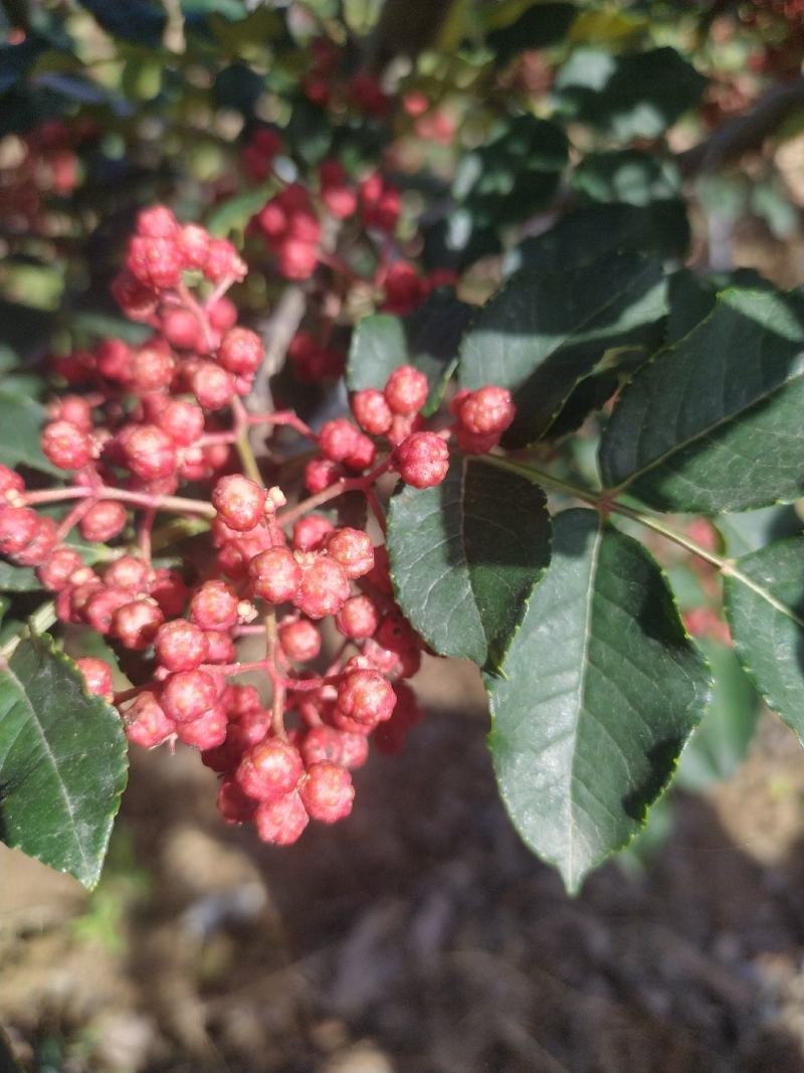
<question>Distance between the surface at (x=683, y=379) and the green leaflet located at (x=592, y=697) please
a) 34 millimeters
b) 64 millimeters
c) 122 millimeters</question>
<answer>a) 34 millimeters</answer>
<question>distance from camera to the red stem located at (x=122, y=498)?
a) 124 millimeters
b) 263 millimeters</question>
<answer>a) 124 millimeters</answer>
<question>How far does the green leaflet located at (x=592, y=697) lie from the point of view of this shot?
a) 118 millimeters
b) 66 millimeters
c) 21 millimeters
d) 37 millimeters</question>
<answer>a) 118 millimeters</answer>
